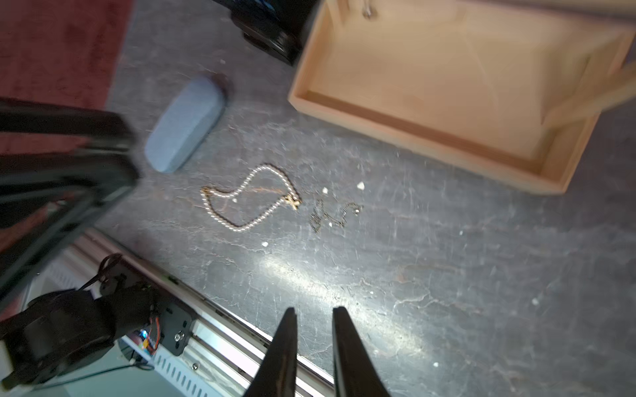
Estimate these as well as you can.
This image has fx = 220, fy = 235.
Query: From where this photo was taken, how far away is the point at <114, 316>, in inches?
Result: 12.1 in.
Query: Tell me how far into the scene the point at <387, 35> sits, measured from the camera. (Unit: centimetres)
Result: 29.0 cm.
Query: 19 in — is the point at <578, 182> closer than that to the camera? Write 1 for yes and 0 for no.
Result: 1
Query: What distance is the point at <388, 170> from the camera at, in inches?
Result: 11.3 in.
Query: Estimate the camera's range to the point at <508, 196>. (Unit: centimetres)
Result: 25.1 cm.
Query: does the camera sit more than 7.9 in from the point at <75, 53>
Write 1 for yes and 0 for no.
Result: 1
